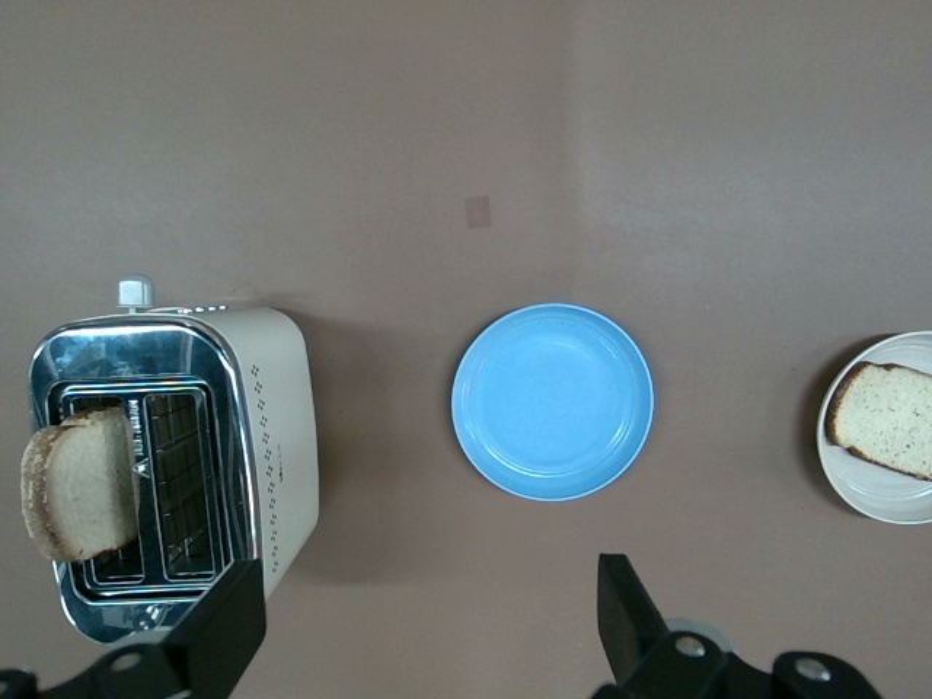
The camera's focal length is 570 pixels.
**Which way should the gripper drift, left or right, to bump into the toaster?**
left

**From the camera's perspective, should a hand pushing the toaster sideways toward the gripper start on its right or left side?**
left

